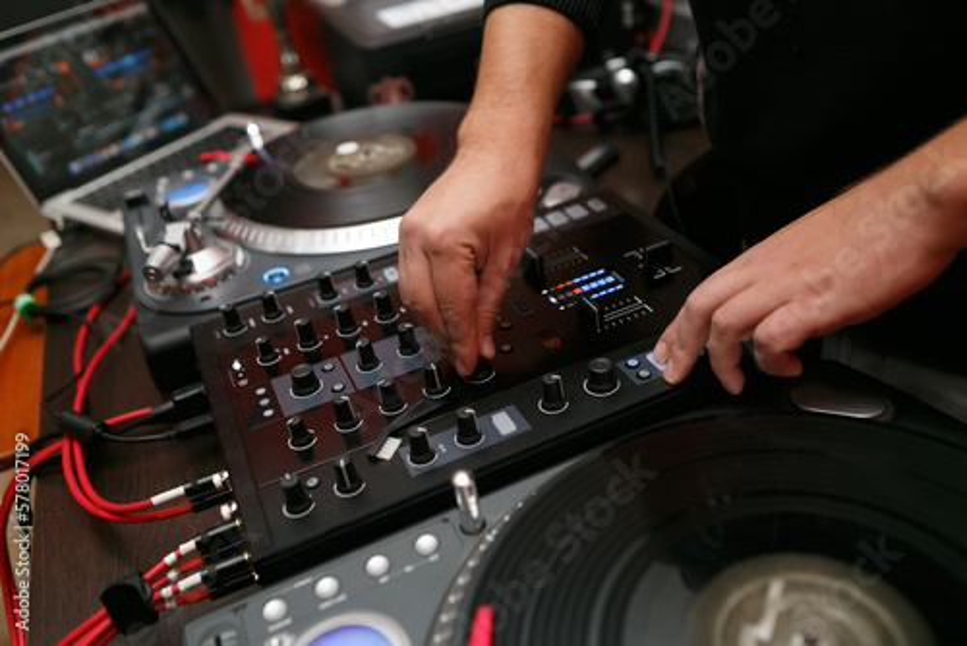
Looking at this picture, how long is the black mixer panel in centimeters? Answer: approx. 36.6cm
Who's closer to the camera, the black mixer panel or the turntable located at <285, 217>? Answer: the black mixer panel
